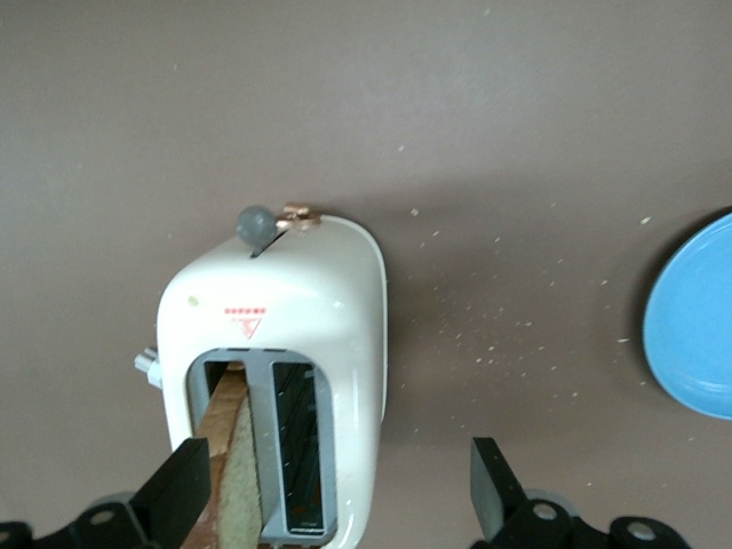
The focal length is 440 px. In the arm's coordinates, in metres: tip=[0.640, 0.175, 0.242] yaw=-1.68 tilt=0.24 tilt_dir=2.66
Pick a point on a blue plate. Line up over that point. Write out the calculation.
Blue plate: at (687, 325)
Where the gripper would land: (368, 327)
Error right in the image ≈ 0.272 m
Error up in the image ≈ -0.055 m
Image right, in the arm's axes = (cos(yaw), sin(yaw)) = (cos(-1.68), sin(-1.68)) = (-0.109, -0.994)
Image up, in the arm's axes = (-sin(yaw), cos(yaw)) = (0.994, -0.109)
Move = error right × image right + error up × image up = 0.272 × (-0.109, -0.994) + (-0.055) × (0.994, -0.109) = (-0.084, -0.264) m
Target = tip + move = (0.640, 0.175) + (-0.084, -0.264) = (0.556, -0.089) m
Length of the move = √((-0.084)² + (-0.264)²) = 0.277 m
Lined up already (within 0.02 m)? 0.277 ≥ 0.02, so no
